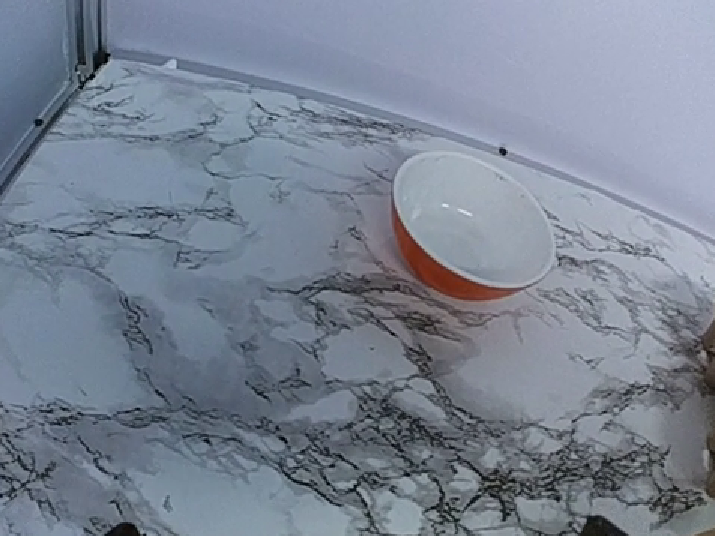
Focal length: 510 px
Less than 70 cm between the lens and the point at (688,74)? yep
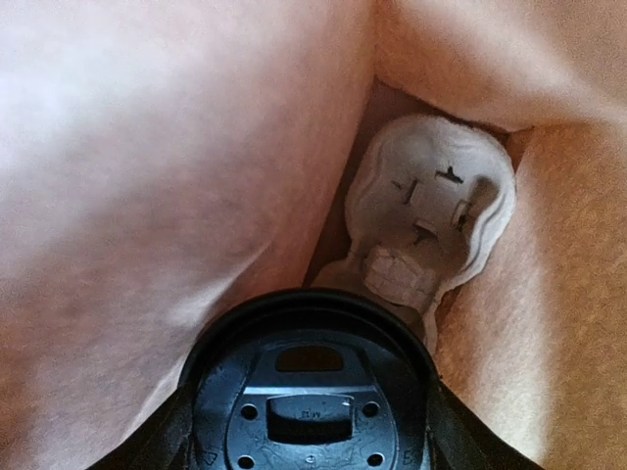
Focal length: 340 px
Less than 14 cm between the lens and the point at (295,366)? yep
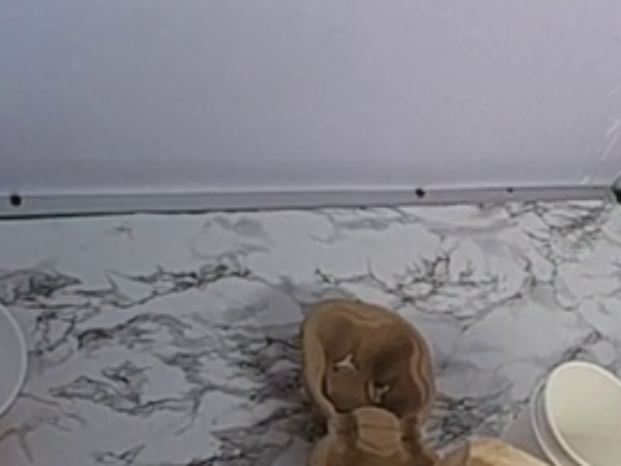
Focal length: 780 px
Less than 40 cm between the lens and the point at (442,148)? nope
